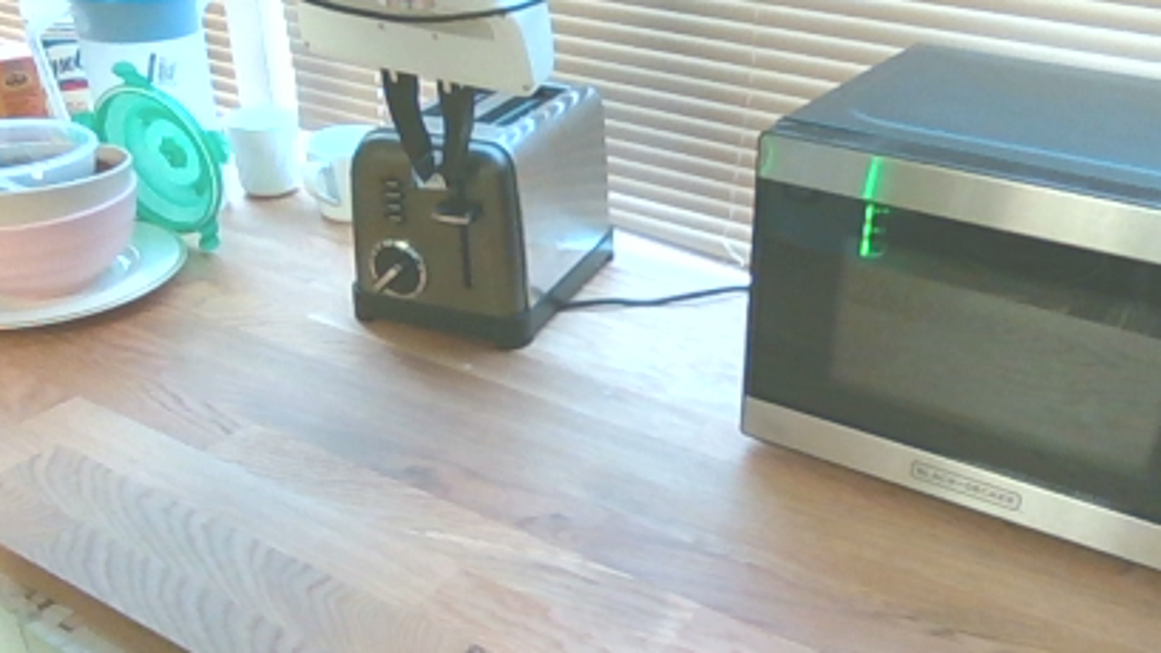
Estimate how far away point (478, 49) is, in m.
0.79
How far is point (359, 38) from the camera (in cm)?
82.3
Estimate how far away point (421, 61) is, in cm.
81.2
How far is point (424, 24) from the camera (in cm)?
79.1
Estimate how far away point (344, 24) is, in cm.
82.1
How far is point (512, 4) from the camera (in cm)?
74.5
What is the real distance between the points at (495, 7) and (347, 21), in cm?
13.6
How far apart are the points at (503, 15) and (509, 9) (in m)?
0.006
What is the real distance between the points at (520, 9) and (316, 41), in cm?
18.7
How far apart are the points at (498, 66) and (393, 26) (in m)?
0.09
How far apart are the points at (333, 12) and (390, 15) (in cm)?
5.0
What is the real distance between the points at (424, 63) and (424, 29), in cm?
2.7
